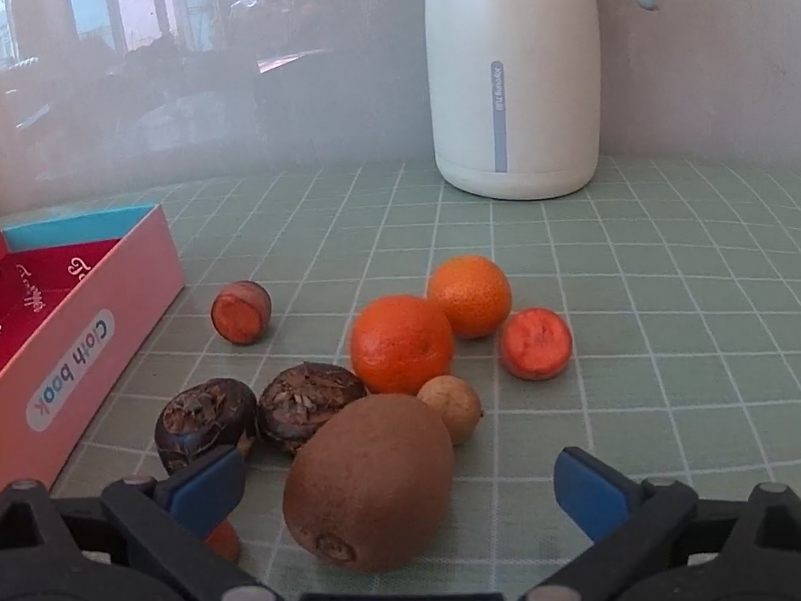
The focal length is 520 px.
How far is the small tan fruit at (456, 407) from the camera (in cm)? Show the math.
Physical span ~ 2.4 cm
Endpoints: (434, 378), (474, 430)
Span in the image = sqrt((474 - 434)**2 + (430 - 378)**2) = 66 px
Depth = focal length * physical span / span in the image = 520 * 2.4 / 66 = 18.9 cm
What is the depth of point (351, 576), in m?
0.15
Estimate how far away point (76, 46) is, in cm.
43.3
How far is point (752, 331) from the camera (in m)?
0.22
